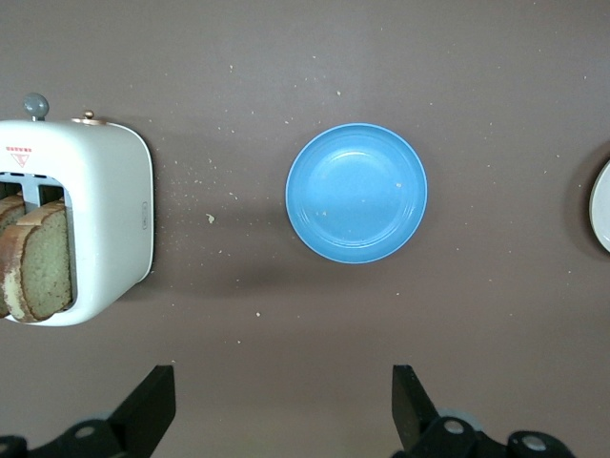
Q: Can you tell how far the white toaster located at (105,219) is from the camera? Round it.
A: 40 cm.
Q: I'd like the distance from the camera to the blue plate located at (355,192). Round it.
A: 53 cm.
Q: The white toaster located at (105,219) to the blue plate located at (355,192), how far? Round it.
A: 32 cm.
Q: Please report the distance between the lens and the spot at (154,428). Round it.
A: 13 cm.
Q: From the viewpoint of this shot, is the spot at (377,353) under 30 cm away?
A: No.
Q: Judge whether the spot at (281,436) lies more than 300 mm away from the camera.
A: Yes.
